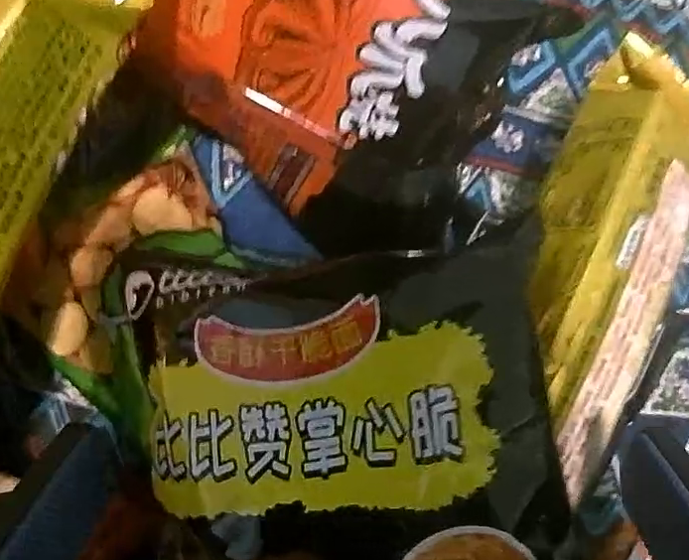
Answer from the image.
For this photo, is point <260, 423> or point <102, 214> closer to the camera?
point <260, 423>
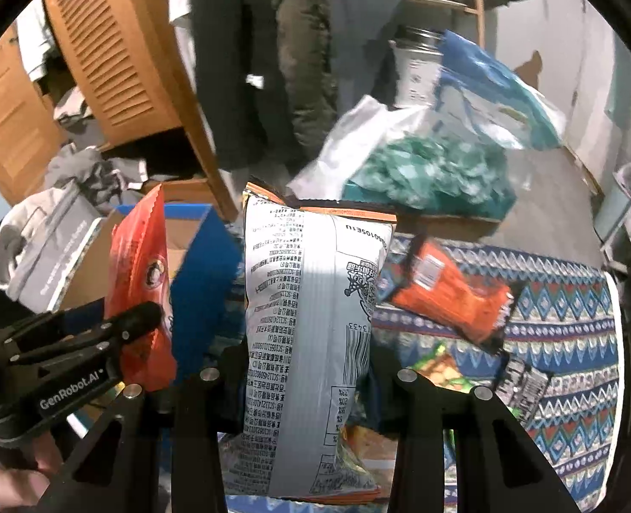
For this photo, is point <200, 85> or point <165, 177> closer to the camera?
point <200, 85>
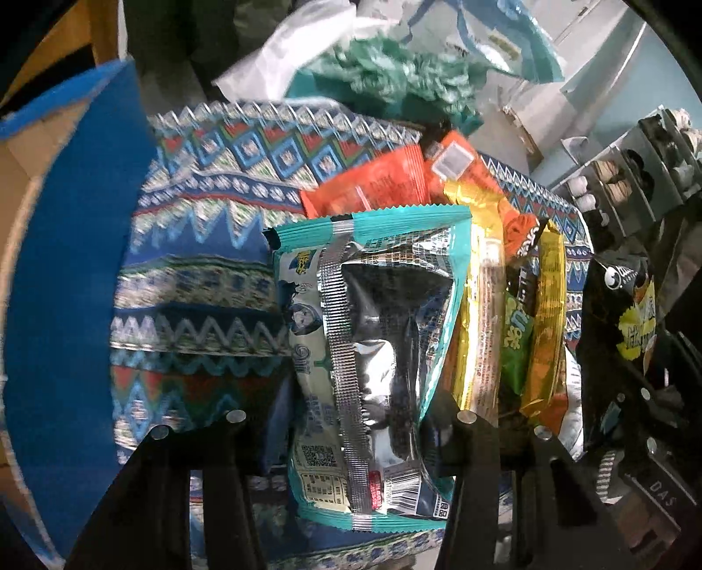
For this photo, is point <231, 319> or point <317, 479> closer to the camera?
point <317, 479>
